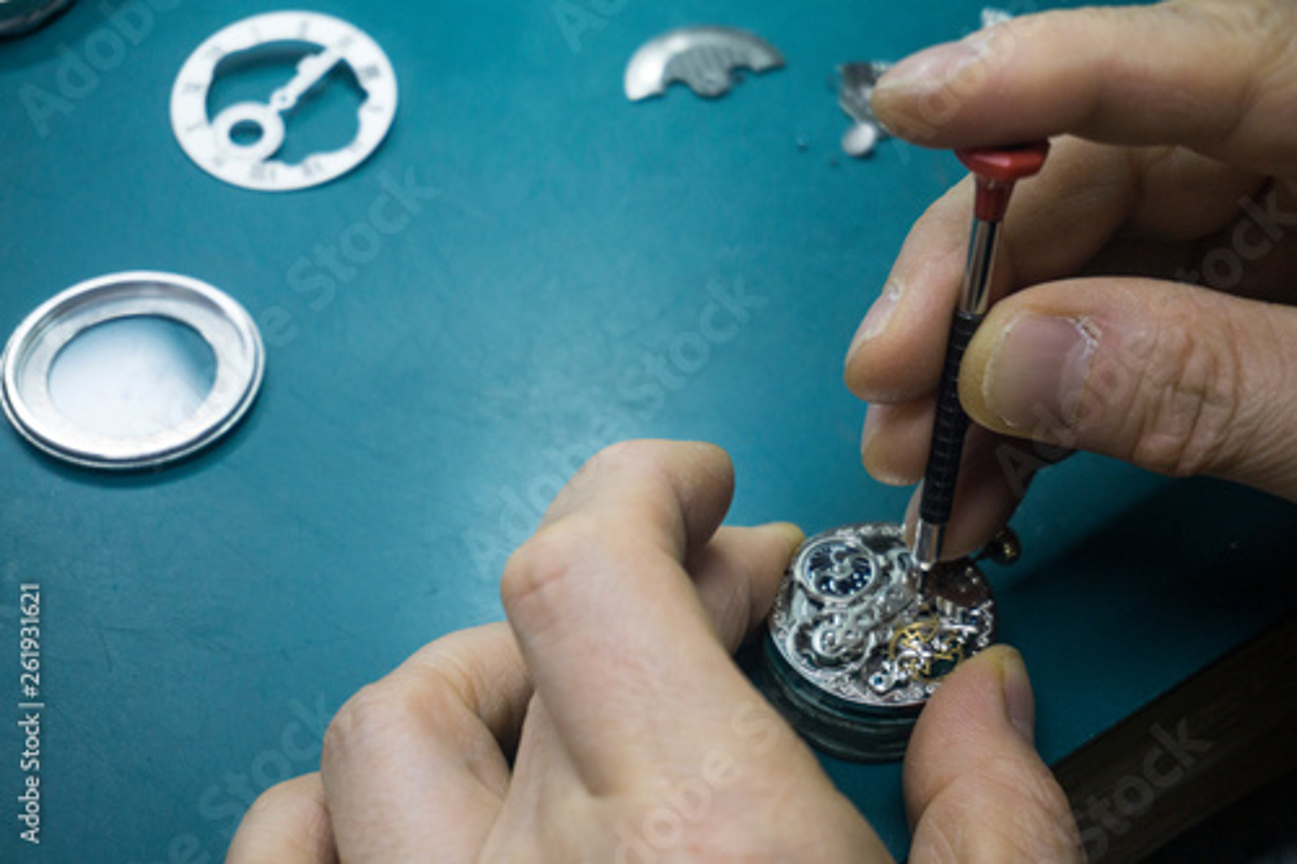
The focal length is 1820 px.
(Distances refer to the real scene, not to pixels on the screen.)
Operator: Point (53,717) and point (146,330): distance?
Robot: About 3.5 in, straight-line.
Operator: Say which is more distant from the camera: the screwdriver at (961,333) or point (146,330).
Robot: It would be point (146,330).
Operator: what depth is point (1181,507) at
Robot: Somewhere near 14.0 in.
